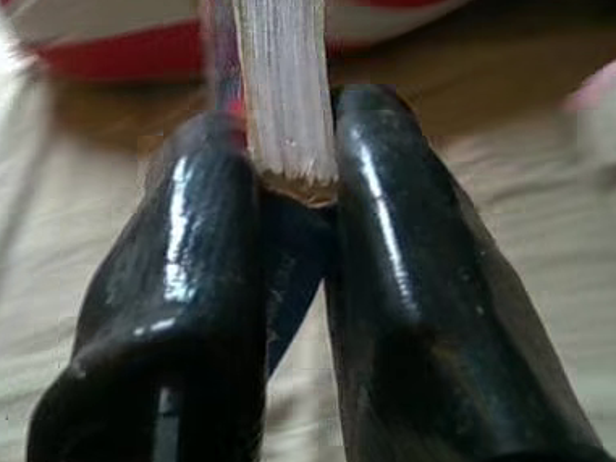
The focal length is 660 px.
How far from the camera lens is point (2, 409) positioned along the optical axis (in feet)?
1.62

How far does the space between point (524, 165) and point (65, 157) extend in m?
0.47

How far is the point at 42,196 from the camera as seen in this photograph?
0.64m

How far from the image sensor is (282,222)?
74 mm

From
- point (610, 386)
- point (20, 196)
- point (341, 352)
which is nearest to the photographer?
point (341, 352)

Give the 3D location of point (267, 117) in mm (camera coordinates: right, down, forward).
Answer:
(-5, -13, 74)

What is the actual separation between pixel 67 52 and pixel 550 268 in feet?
1.75

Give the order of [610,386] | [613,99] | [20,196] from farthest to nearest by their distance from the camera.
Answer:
1. [20,196]
2. [613,99]
3. [610,386]

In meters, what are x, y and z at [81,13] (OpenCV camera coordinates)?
(-0.238, -0.227, 0.645)

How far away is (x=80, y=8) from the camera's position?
642mm

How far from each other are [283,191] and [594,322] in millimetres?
467

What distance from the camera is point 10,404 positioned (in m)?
0.50

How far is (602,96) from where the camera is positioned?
0.55 metres

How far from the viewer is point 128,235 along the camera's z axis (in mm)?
64

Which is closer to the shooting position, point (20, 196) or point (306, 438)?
point (306, 438)

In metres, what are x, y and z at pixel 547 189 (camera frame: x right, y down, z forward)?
(0.204, -0.036, 0.569)

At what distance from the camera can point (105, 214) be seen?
0.62m

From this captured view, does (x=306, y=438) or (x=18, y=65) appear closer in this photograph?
(x=306, y=438)

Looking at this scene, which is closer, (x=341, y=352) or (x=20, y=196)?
(x=341, y=352)

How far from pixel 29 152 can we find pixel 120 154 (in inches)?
4.30

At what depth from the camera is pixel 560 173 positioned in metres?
0.58

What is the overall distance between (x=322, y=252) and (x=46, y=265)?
0.56 m

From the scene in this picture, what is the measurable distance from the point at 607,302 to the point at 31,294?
18.53 inches
